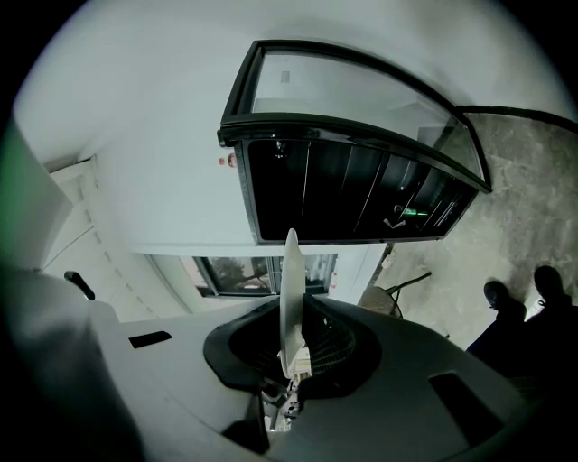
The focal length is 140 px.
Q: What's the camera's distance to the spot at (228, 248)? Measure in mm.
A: 890 millimeters.
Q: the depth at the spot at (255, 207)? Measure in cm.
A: 36.5 centimeters.
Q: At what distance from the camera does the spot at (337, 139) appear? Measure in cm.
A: 22.0 centimeters.
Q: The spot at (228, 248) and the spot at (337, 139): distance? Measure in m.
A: 0.913 meters.
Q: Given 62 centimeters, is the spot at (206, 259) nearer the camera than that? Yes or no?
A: No.
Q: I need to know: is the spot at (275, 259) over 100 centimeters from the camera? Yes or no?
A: Yes.
